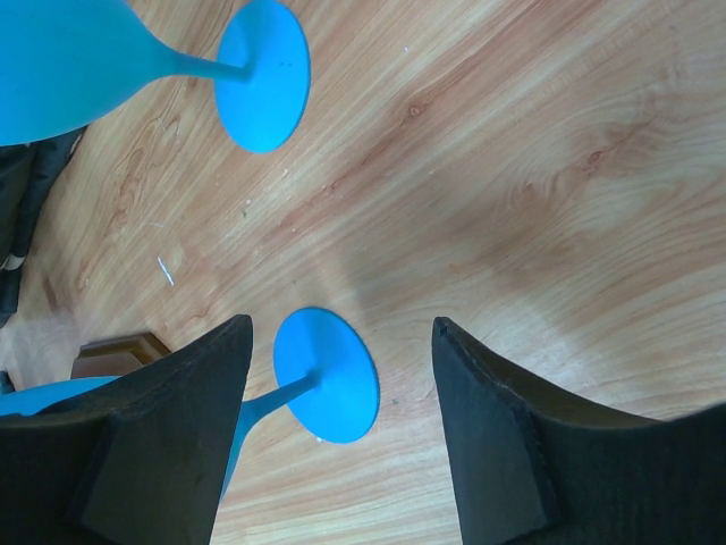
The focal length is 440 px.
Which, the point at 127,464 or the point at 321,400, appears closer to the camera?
the point at 127,464

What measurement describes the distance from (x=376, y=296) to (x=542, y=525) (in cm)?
14.3

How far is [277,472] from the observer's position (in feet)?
0.914

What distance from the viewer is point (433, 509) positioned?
0.205 m

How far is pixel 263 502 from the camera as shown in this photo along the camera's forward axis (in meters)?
0.294

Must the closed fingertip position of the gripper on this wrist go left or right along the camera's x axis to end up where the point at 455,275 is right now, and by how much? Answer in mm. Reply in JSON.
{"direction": "right", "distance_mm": 45}

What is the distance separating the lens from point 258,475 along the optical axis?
0.961 ft

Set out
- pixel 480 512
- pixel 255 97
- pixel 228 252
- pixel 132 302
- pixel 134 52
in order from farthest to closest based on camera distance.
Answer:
pixel 132 302 → pixel 228 252 → pixel 255 97 → pixel 134 52 → pixel 480 512

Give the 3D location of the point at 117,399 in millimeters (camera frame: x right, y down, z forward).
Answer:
(-43, 23, 78)

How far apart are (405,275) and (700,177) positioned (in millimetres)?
108

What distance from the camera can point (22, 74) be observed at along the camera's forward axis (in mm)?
128

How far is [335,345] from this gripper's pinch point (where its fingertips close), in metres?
0.079

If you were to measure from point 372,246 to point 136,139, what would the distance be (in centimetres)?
22.3

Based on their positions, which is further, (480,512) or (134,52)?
(134,52)

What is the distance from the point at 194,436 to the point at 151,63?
148 millimetres

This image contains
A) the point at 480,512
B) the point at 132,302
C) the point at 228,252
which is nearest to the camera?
the point at 480,512

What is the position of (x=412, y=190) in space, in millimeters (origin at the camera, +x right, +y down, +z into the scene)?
(22, -33, 185)

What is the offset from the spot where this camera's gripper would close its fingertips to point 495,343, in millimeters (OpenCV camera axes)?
(60, 9, 24)

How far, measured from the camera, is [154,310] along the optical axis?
346 mm

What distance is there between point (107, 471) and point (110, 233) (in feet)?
1.186

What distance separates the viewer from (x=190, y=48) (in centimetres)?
26.2

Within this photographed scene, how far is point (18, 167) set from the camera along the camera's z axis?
0.365 m

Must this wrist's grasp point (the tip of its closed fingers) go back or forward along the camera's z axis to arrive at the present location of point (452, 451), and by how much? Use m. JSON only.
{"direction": "back", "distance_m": 0.031}

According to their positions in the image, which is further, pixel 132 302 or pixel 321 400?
pixel 132 302

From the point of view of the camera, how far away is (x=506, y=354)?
0.560 feet

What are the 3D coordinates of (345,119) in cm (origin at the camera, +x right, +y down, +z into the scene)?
(-0.6, -6.8, 20.0)

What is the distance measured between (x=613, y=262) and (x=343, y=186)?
0.117 metres
